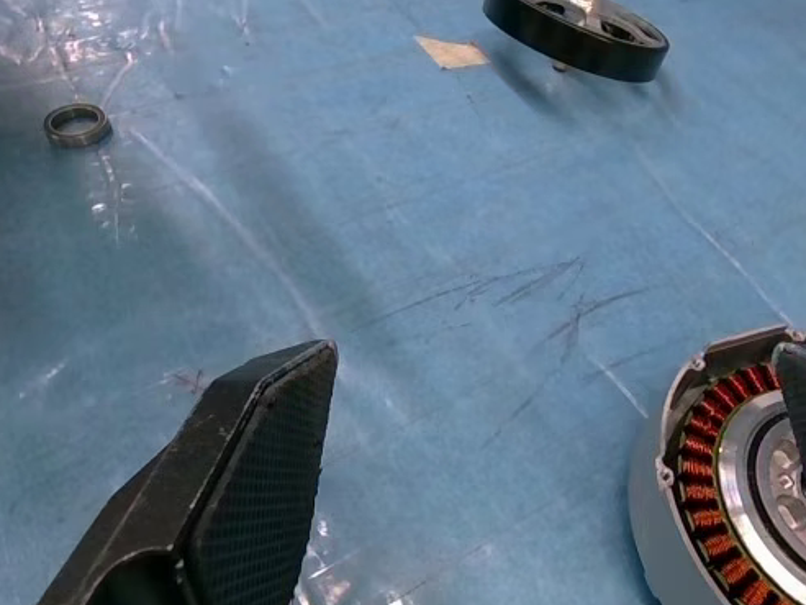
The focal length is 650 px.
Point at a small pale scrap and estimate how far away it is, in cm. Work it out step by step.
Pixel: (449, 54)
Edges: (426, 51), (488, 60)
Apparent size = sqrt((488 - 426)^2 + (60 - 51)^2) = 63 px
Physical size: about 2.9 cm
Distance = focal length * physical size / apparent size = 650 * 2.9 / 63 = 29.9 cm
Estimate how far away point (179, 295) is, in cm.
19.3
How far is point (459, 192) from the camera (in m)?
0.24
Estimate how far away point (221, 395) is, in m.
0.08
